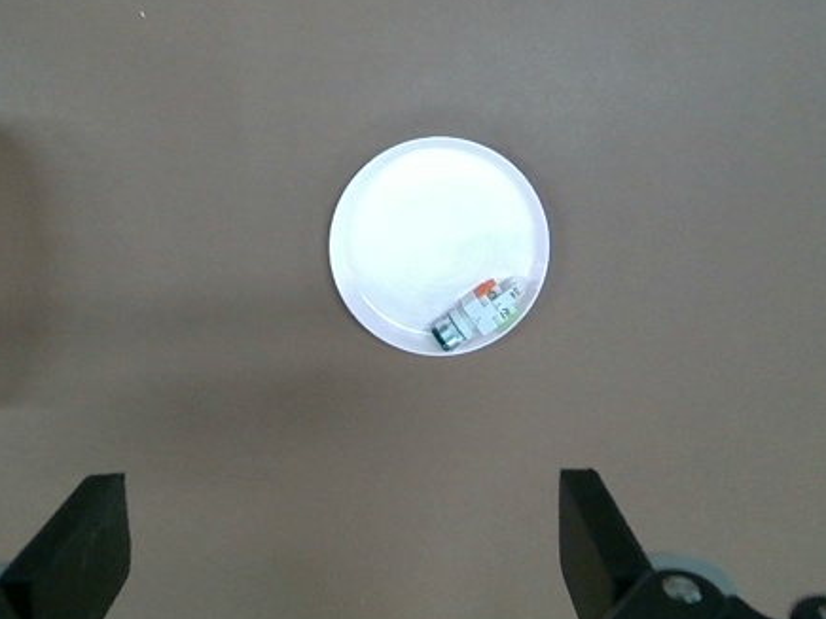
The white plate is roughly 184 millimetres across.
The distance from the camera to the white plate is 628 millimetres.
